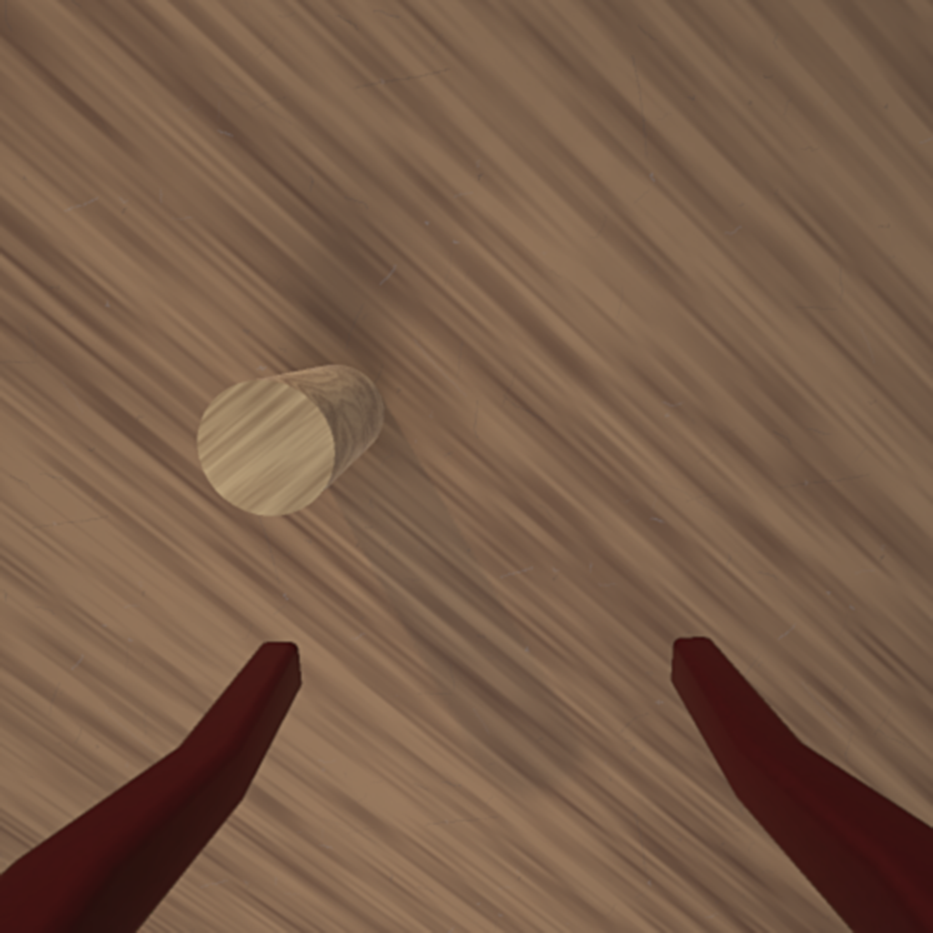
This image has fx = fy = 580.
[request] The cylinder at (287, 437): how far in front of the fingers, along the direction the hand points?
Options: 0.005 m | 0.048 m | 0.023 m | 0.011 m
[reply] 0.023 m
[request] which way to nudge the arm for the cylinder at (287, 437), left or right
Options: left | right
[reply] left
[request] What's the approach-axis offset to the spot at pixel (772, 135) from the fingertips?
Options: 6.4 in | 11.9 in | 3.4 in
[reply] 3.4 in
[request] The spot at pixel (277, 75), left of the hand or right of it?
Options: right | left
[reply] left
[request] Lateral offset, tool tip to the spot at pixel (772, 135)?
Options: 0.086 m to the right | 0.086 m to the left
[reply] 0.086 m to the right
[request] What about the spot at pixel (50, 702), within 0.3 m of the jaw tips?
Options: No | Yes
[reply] Yes
